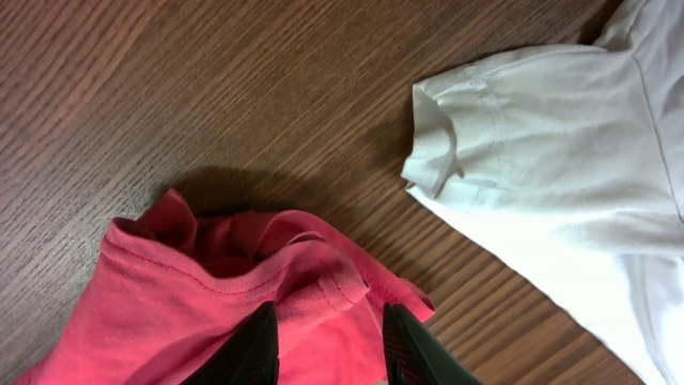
<question>Getting the white garment @ (x=545, y=165) to the red cloth @ (x=190, y=271) means moving it which way on screen, right or left?</question>
<answer>left</answer>
<question>Direction in the image for moving the white garment @ (x=545, y=165) to the red cloth @ (x=190, y=271)? Answer up or down.</question>
<answer>down</answer>
